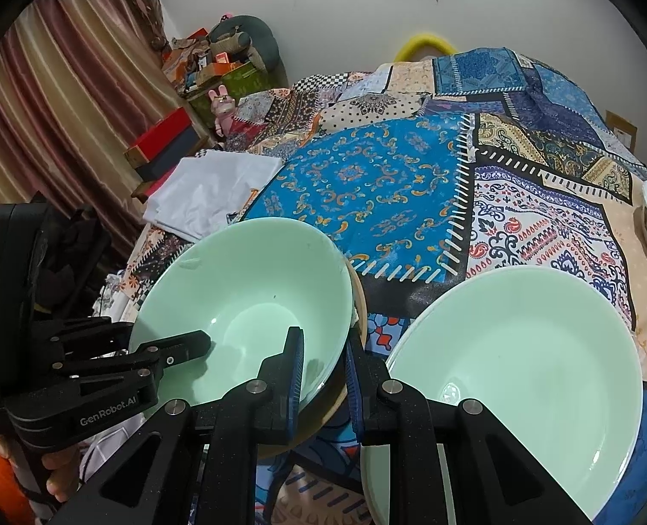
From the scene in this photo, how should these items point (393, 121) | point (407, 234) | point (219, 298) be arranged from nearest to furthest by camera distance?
point (219, 298), point (407, 234), point (393, 121)

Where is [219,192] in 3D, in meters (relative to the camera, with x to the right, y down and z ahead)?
(-0.273, -0.185, 0.640)

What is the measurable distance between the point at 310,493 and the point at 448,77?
841mm

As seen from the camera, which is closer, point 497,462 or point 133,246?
point 497,462

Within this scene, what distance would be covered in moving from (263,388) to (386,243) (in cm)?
16.6

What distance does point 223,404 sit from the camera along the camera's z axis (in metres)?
0.064

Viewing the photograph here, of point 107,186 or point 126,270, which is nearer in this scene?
point 126,270

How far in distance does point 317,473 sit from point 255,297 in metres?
0.126

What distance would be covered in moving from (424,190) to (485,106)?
438 millimetres

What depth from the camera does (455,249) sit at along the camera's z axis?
180 mm

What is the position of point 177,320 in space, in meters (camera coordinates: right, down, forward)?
(-0.104, 0.041, 0.166)

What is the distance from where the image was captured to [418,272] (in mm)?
184

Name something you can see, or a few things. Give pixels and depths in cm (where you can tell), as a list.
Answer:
- mint green plate [520,366]: 11.6 cm
- pink rabbit toy [224,109]: 84.0 cm
- beige dish [360,326]

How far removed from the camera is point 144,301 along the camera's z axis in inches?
6.04

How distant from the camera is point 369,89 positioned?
1.918 ft

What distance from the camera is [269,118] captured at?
86.6cm

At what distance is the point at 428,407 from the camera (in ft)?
0.209

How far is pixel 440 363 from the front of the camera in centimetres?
13.0
